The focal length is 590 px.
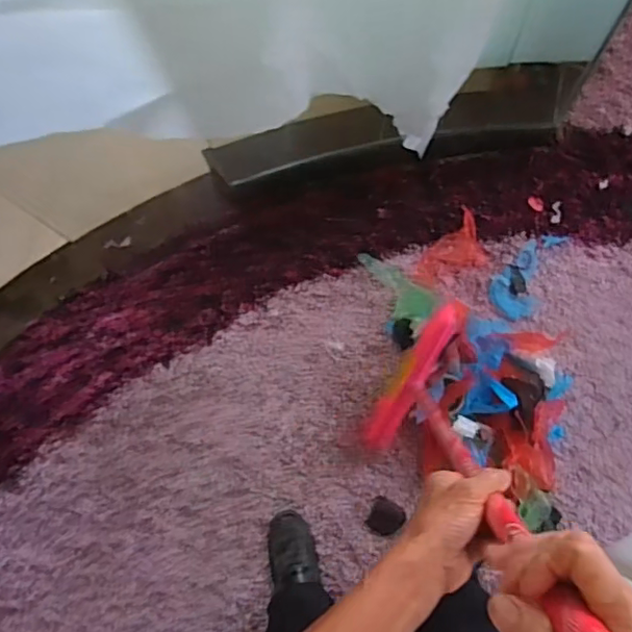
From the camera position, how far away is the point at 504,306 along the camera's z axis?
1.227 m

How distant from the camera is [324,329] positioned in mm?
1256

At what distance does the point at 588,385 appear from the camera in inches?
46.86

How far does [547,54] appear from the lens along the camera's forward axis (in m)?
0.978

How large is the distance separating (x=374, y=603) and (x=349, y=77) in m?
0.702

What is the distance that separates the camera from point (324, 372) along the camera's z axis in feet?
4.032

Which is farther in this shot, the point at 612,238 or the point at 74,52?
the point at 612,238

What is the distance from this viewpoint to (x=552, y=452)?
116.2 cm

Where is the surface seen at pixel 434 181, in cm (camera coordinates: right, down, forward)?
(26.2, -28.9, 127.8)

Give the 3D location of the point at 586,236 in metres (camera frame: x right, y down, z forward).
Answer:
(0.604, -0.177, 1.250)

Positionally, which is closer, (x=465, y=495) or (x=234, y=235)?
(x=465, y=495)

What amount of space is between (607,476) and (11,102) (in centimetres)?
118.7

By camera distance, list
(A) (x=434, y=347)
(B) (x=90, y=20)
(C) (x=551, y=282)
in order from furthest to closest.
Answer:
1. (C) (x=551, y=282)
2. (A) (x=434, y=347)
3. (B) (x=90, y=20)

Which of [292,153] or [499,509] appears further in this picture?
[292,153]

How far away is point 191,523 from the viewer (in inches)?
47.44

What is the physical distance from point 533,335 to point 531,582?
3.195ft

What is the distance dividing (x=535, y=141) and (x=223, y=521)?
105.6 cm

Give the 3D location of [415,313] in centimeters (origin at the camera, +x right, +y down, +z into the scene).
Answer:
(21.2, -0.3, 121.4)

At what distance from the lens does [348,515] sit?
116.8 cm

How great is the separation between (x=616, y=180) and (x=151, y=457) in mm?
1171

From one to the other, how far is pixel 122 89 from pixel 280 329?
1.996ft

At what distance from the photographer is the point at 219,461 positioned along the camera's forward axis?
4.032ft

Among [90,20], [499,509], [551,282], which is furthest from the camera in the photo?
[551,282]
